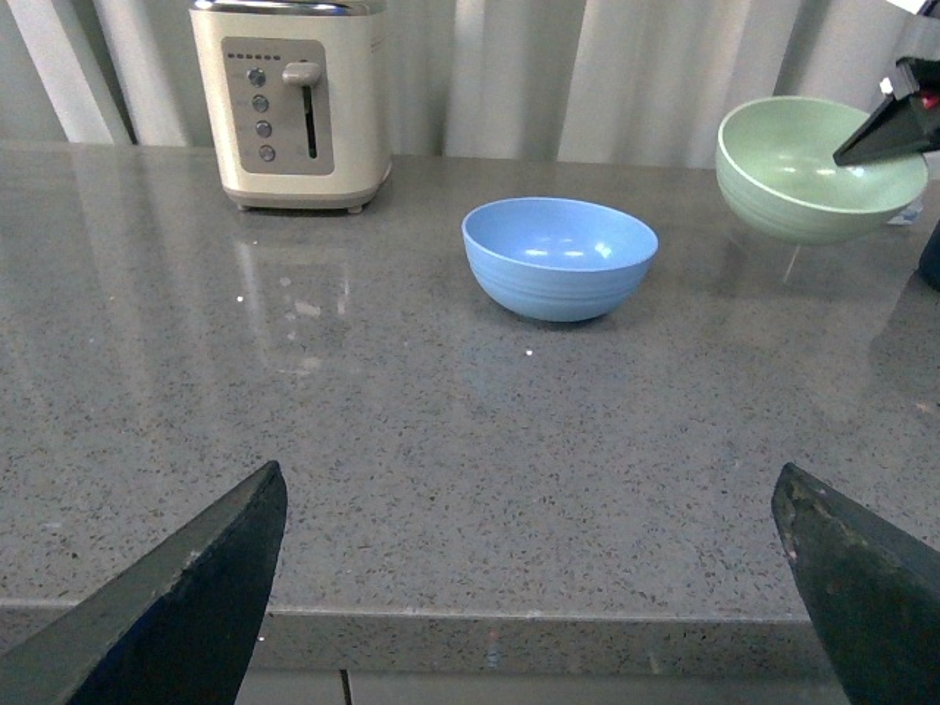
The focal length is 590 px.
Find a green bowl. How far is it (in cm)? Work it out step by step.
Location: (774, 194)
Edges: (717, 170), (927, 170)
Size in the image = 927 − 717 = 210 px
Actual size ≈ 14.9 cm
Depth = focal length × actual size ÷ size in the image = 590 × 14.9 ÷ 210 = 41.9 cm
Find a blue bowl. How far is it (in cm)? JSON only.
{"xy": [530, 243], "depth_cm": 46.4}
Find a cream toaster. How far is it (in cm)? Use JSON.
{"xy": [295, 84], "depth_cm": 48.4}
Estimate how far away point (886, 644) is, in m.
0.077
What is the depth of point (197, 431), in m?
0.301
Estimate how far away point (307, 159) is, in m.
0.528
